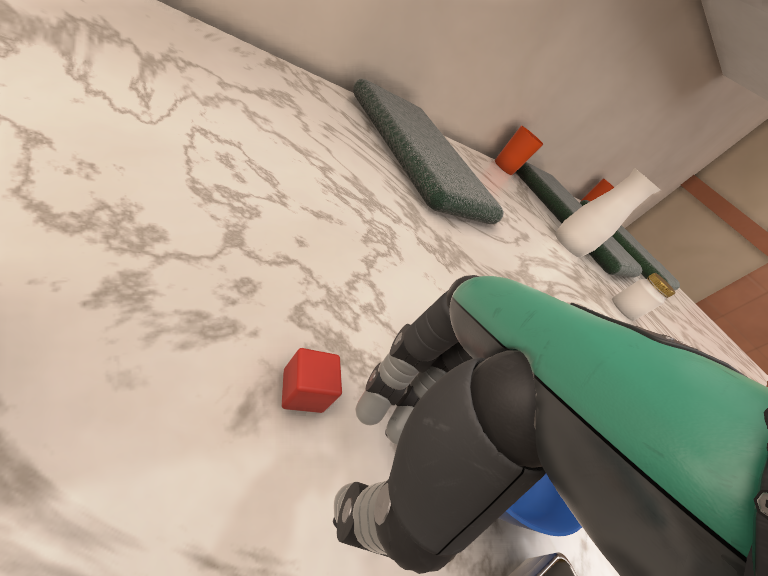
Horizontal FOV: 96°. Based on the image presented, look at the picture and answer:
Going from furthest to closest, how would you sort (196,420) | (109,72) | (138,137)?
(109,72)
(138,137)
(196,420)

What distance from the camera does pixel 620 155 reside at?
5.218 feet

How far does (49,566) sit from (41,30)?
0.502 m

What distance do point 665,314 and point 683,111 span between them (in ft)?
3.298

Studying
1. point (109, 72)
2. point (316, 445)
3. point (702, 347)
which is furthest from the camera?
point (702, 347)

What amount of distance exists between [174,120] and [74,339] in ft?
0.961

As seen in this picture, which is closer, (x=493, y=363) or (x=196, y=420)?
(x=493, y=363)

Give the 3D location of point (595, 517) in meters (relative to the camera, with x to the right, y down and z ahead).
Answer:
(0.040, 0.043, 0.066)

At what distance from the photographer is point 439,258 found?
530 millimetres

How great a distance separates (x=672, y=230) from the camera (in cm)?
218.8

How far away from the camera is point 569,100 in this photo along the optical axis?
1173mm

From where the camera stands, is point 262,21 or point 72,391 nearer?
point 72,391

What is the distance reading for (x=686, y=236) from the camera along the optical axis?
213.7 cm

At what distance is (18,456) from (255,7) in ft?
2.538

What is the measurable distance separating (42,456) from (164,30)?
601 mm

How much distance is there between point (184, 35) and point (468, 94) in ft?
2.392

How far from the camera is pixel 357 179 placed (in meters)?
0.549

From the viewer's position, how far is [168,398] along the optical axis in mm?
217

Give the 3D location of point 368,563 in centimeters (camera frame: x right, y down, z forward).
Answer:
(-1.0, 17.3, 21.9)

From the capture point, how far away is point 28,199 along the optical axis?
249mm

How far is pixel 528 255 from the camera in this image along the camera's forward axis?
30.04 inches

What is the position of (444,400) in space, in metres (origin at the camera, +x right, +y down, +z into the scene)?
(0.017, 0.032, 0.098)

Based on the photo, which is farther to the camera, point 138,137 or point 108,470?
point 138,137
